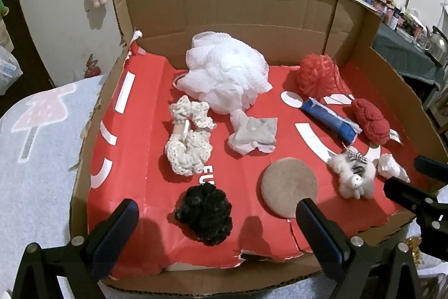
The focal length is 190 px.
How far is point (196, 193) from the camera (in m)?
0.135
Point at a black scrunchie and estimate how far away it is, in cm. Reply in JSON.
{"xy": [205, 211], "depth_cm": 12.3}
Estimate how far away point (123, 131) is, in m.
0.163
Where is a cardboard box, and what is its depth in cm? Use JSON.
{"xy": [235, 17], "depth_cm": 20.7}
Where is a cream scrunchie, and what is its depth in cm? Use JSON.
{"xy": [188, 141], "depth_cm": 15.6}
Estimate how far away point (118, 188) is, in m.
0.136
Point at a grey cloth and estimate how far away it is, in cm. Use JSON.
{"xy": [253, 134], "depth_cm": 17.7}
